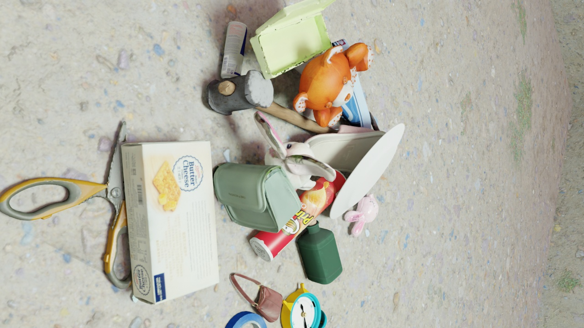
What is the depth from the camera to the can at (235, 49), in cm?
68.4
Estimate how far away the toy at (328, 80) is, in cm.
72.0
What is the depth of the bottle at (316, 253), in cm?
82.1
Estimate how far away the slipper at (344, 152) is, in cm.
86.5
